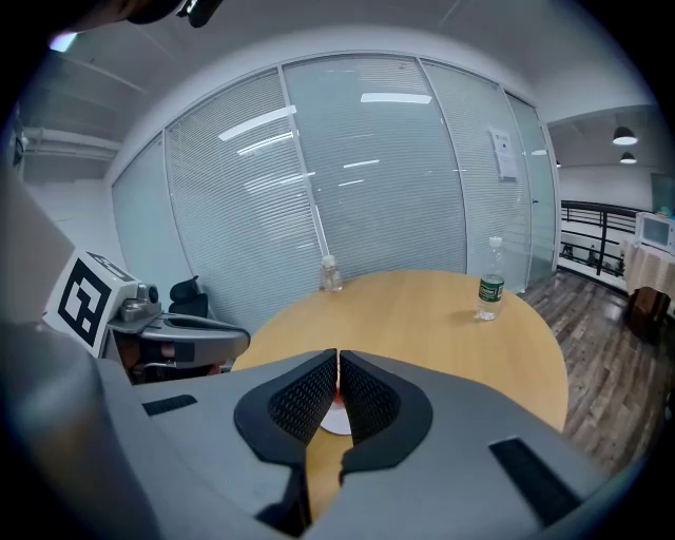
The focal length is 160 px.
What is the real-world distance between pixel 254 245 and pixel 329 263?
545 mm

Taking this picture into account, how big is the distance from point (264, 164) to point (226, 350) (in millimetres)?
1064

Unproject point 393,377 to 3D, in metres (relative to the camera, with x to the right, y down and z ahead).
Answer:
(0.025, 0.049, 0.064)

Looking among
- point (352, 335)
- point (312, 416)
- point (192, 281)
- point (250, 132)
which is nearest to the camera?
point (312, 416)

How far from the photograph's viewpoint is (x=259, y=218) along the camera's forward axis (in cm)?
90.5

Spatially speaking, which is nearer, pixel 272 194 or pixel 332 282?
pixel 332 282

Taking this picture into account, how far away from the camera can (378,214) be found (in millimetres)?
941

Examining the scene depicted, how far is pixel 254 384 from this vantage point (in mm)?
53

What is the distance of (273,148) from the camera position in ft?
2.601

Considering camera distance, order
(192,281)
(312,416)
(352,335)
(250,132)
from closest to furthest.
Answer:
(312,416) < (352,335) < (250,132) < (192,281)

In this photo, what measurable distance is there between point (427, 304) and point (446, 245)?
2.506 feet

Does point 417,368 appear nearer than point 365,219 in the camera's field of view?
Yes

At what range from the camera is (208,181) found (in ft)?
2.646

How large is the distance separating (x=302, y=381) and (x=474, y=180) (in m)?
1.525

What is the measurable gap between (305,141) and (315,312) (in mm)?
966

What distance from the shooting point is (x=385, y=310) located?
0.537 m

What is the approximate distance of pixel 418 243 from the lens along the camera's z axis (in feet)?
3.292

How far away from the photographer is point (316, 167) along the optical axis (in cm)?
84.4

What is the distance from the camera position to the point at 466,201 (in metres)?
0.942

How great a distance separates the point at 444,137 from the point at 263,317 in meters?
1.866

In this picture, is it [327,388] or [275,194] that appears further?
[275,194]

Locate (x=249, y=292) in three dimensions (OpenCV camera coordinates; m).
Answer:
(-0.629, 0.157, 1.028)

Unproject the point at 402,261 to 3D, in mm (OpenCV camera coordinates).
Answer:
(425, -63, 1029)
